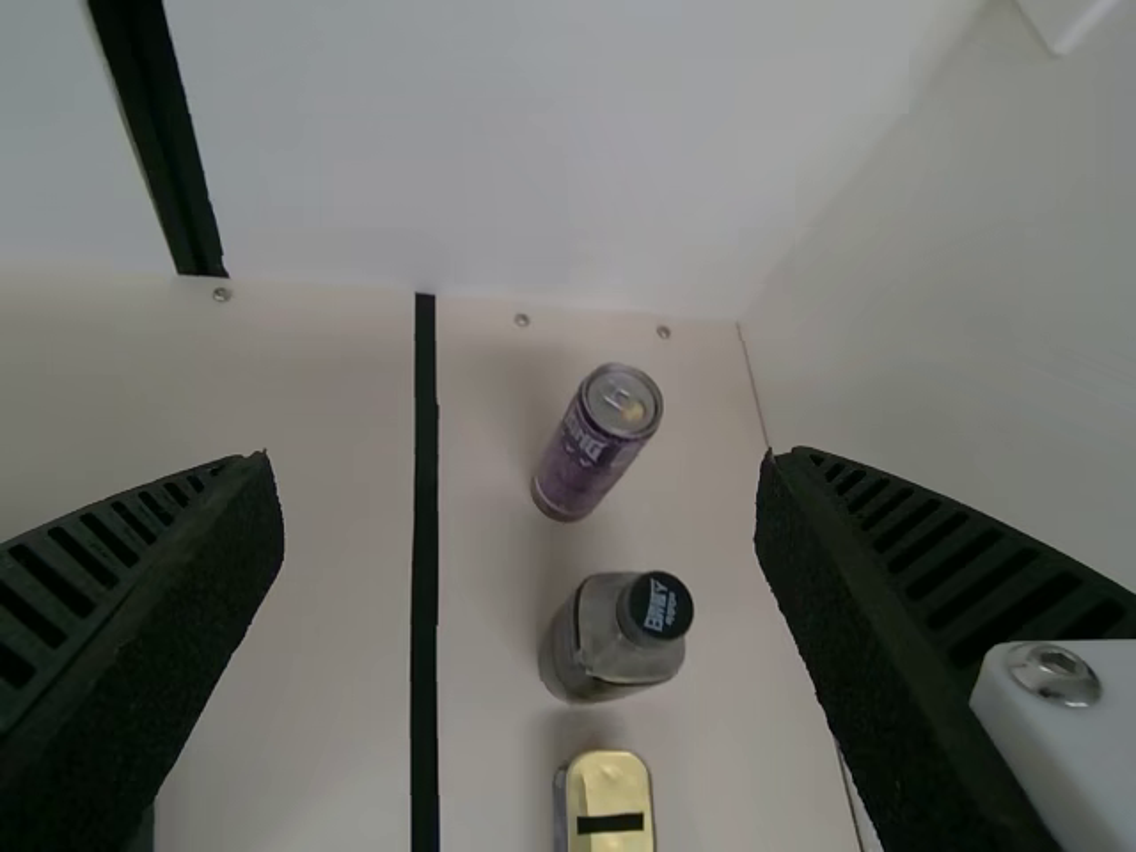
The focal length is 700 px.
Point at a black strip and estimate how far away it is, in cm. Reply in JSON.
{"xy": [132, 27], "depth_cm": 39.9}
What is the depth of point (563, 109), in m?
0.476
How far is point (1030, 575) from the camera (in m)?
0.076
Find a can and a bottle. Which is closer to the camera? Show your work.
Can: pixel (613, 416), depth ≈ 44.3 cm
Bottle: pixel (613, 639), depth ≈ 39.0 cm
Comparison: 39.0 < 44.3
Closer to the camera: bottle
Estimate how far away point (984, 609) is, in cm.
7.4
